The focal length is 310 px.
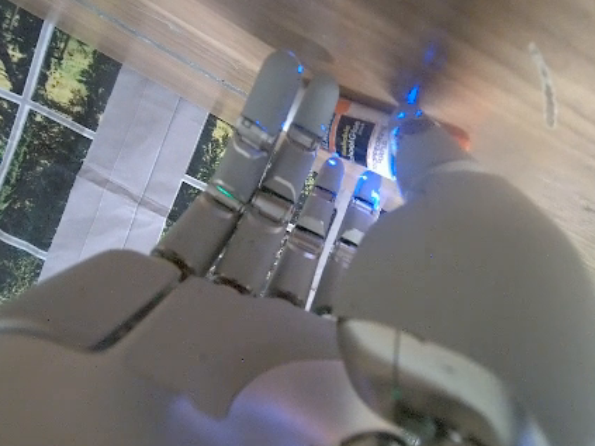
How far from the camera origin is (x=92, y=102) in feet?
1.822

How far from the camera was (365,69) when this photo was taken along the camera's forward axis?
13.1 centimetres

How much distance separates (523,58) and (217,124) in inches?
20.72

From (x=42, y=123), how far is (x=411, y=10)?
0.668m

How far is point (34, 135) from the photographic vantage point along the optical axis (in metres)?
0.561

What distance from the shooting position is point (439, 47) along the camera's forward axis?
0.311 feet

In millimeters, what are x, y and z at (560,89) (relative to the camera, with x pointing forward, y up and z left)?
(84, 35, -75)

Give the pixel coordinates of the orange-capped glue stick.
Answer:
(357, 135)

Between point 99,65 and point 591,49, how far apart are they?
66.1cm

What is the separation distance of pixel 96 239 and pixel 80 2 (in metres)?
0.389

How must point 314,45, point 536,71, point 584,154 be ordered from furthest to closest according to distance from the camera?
point 314,45
point 584,154
point 536,71

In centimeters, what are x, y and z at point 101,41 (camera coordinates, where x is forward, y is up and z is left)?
(42.3, 21.6, 25.0)

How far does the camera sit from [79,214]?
56.4 centimetres

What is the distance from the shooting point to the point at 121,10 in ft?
0.770

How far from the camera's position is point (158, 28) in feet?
0.766

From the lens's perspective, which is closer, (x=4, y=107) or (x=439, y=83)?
(x=439, y=83)

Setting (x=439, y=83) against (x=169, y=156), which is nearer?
(x=439, y=83)

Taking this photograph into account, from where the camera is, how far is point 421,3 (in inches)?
3.25
